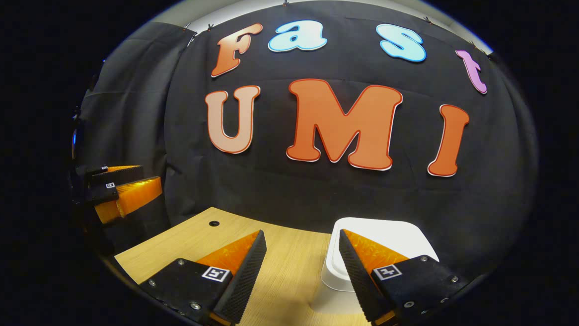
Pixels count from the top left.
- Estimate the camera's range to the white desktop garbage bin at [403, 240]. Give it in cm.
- It's roughly 23.2 cm from the lens.
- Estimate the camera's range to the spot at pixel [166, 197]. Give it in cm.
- It's roughly 60.7 cm from the lens.
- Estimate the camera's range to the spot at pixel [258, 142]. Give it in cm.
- It's roughly 54.5 cm from the lens.
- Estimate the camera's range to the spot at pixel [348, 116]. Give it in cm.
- It's roughly 41.1 cm from the lens.
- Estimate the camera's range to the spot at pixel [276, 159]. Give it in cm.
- It's roughly 54.1 cm from the lens.
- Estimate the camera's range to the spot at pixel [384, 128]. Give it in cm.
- It's roughly 38.7 cm from the lens.
